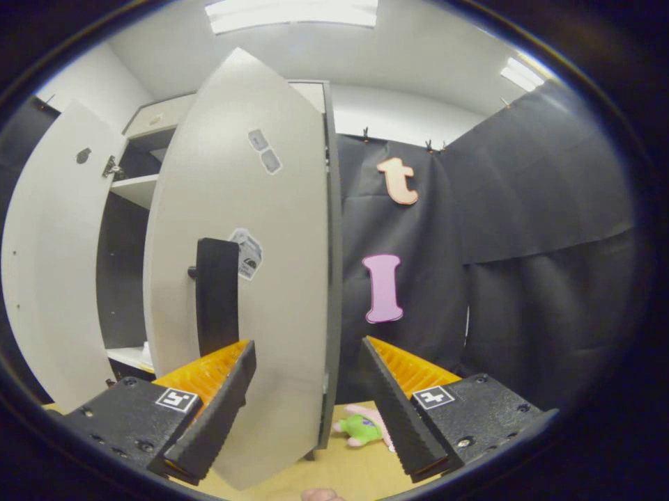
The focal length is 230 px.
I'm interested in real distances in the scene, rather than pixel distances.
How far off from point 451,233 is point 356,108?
3.256 ft

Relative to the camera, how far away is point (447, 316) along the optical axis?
881mm

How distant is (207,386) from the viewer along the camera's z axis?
0.250ft

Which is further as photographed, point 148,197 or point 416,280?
point 416,280

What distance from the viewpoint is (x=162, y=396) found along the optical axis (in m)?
0.050

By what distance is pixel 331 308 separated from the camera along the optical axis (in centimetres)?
32.7

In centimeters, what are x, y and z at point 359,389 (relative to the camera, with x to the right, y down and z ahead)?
(13.2, 65.9, 76.7)

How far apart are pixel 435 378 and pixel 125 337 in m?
0.637

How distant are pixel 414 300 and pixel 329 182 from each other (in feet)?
2.382

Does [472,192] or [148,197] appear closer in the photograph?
[148,197]

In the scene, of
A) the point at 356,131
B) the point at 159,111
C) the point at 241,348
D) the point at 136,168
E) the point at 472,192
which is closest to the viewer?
the point at 241,348

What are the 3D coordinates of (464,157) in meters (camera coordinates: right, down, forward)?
(0.671, -0.519, 0.881)

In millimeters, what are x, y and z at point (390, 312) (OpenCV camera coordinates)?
(230, 274, 840)

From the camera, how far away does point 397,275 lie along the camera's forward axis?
2.892 feet

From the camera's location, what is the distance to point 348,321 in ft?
2.673

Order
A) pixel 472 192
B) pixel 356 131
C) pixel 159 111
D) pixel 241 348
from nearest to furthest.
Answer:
pixel 241 348
pixel 159 111
pixel 472 192
pixel 356 131

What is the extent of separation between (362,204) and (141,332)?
3.183 ft

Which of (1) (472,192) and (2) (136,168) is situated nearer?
(2) (136,168)

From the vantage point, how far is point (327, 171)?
0.357 meters

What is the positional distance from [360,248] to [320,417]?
69.4 centimetres

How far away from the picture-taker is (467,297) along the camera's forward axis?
0.901 m

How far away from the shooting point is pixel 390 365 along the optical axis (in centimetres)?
11.4

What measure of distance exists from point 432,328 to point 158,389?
1.016m
